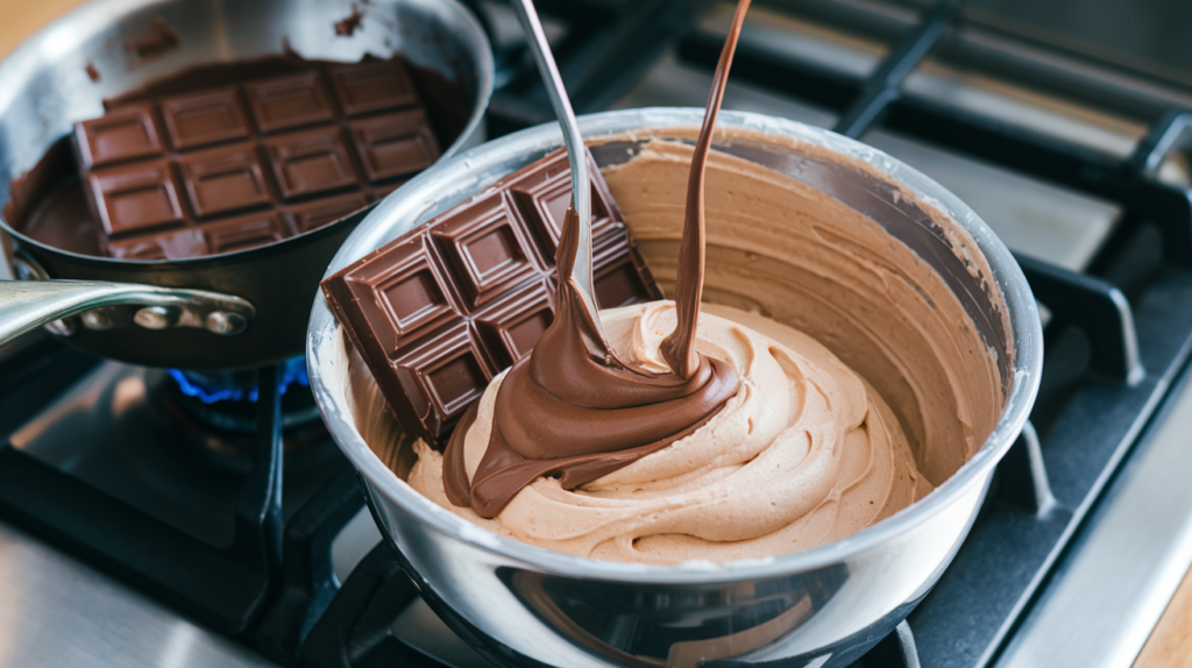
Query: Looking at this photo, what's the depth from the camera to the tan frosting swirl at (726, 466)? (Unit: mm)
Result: About 430 mm.
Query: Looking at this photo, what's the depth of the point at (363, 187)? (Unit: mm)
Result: About 566 mm.
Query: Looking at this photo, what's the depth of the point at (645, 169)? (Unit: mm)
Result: About 491 mm.
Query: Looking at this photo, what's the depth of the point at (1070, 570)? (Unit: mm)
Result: About 478 mm.
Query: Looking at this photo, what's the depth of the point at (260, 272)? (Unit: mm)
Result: About 471 mm.
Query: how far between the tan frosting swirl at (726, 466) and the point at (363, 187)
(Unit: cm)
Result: approx 21 cm
